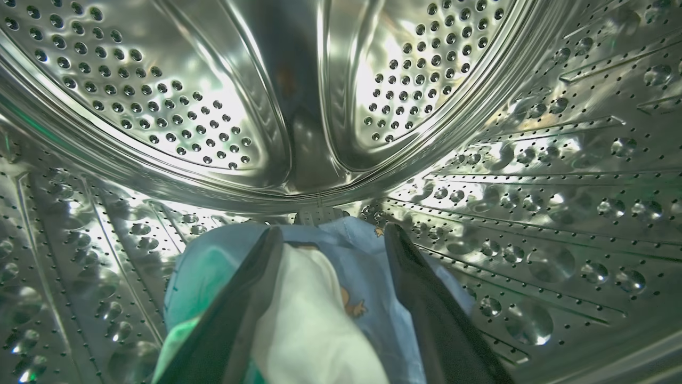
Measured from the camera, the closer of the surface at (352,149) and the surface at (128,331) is the surface at (128,331).
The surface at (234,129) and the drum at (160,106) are 7.3 cm apart.
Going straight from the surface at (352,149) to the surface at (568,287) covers 22.1 cm.
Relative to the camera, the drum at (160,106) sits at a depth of 26.0 cm.
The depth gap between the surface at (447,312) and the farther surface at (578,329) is 7.8 cm.
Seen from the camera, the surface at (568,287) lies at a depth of 16.1 cm.
